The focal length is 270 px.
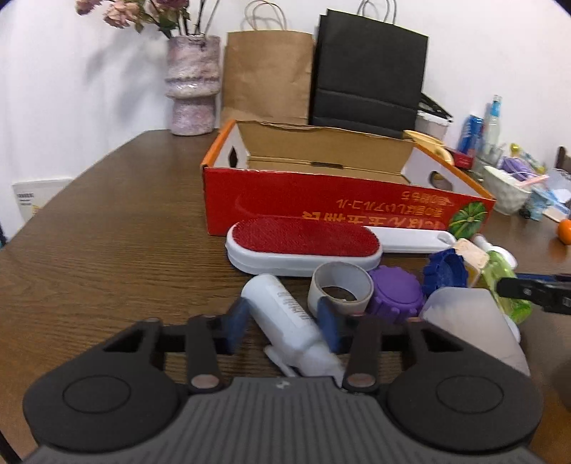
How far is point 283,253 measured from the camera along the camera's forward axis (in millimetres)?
202

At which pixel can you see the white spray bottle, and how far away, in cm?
(285, 318), 15.0 cm

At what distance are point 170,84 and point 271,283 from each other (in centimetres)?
54.2

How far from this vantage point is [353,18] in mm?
419

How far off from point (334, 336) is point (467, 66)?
88.1 cm

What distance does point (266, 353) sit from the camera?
0.15 meters

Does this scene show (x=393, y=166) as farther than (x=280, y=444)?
Yes

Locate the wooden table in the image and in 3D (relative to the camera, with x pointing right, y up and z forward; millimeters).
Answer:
[107,256], at (-167, -18, 213)

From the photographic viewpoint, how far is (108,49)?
1.591 ft

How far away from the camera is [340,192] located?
234 mm

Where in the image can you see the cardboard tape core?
[340, 286]

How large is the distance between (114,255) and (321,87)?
0.52m

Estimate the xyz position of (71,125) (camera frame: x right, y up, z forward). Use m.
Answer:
(-0.687, 0.362, 0.596)

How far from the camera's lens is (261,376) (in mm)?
145

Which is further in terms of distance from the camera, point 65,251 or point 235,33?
point 235,33

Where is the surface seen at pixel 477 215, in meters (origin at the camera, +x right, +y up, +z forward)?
(0.231, 0.027, 0.256)

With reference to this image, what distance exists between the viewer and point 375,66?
480mm

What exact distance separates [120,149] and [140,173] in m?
0.19

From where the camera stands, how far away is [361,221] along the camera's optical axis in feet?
0.83

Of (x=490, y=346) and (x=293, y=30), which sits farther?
(x=293, y=30)
